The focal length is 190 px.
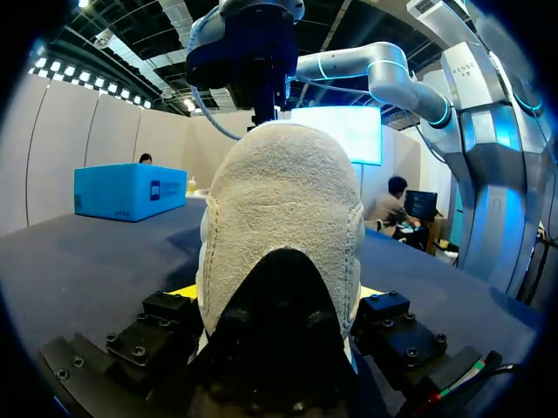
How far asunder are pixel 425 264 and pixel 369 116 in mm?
1846

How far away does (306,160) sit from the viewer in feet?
0.183

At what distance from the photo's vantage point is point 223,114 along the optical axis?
90.82 inches

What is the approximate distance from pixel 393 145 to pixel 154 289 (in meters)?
2.829

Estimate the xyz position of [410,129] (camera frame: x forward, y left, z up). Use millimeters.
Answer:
(2707, -2657, 1687)

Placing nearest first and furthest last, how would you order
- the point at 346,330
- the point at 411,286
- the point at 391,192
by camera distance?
the point at 346,330 < the point at 411,286 < the point at 391,192

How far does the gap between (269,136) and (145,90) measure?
19.576 feet

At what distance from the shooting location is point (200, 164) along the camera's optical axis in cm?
243.8

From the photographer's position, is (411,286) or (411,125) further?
(411,125)

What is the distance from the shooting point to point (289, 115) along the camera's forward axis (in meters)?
2.173

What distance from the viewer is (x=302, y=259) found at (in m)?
0.052

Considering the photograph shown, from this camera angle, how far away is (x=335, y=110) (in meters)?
1.711

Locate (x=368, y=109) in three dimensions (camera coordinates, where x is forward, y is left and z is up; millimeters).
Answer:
(1545, -953, 1095)

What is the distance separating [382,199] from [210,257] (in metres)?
2.079

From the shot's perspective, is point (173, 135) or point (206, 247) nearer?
point (206, 247)

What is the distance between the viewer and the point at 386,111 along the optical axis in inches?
117.19

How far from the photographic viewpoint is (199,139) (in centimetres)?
239.4

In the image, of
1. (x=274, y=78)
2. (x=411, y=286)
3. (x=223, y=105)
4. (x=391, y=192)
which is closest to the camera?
(x=274, y=78)

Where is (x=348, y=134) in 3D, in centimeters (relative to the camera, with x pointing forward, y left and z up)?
(168.7, -73.0, 81.6)

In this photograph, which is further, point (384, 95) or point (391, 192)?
point (391, 192)

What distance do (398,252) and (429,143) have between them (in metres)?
0.472

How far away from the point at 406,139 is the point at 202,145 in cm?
310.4

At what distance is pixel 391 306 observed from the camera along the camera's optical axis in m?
0.065
